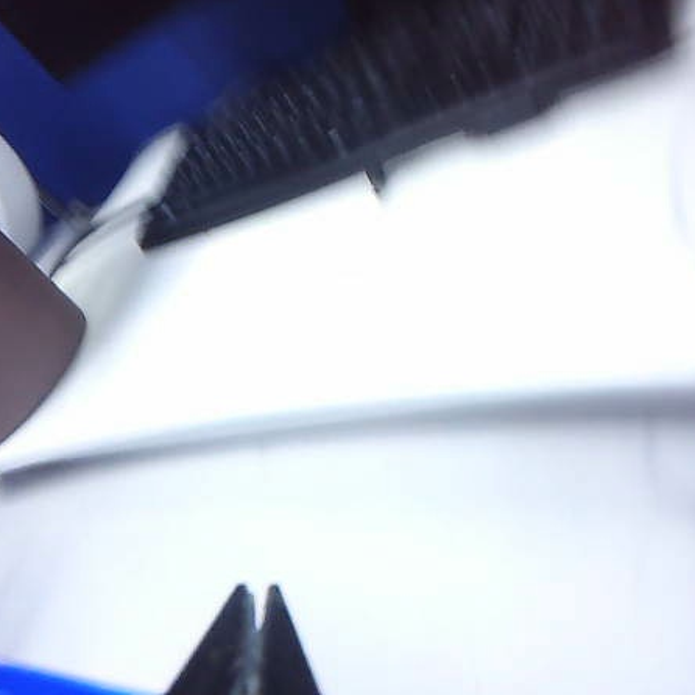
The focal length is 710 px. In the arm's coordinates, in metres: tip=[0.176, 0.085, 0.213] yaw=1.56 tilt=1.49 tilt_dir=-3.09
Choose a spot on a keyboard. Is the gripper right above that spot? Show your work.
Keyboard: at (424, 89)
Going straight down, the gripper lands: below the image
Offset right in the image ~ 0.011 m
Offset up in the image ~ 0.398 m
Image right, in the arm's axes = (cos(yaw), sin(yaw)) = (cos(1.56), sin(1.56)) = (0.011, 1.000)
Image up, in the arm's axes = (-sin(yaw), cos(yaw)) = (-1.000, 0.011)
Move = offset right * image right + offset up * image up = 0.011 * (0.011, 1.000) + 0.398 * (-1.000, 0.011) = (-0.398, 0.015) m
Goal = tip + move = (0.176, 0.085) + (-0.398, 0.015) = (-0.222, 0.100) m
Length of the move = sqrt((-0.398)**2 + 0.015**2) = 0.398 m
Lined up (within 0.02 m)? 0.398 >= 0.02, so no
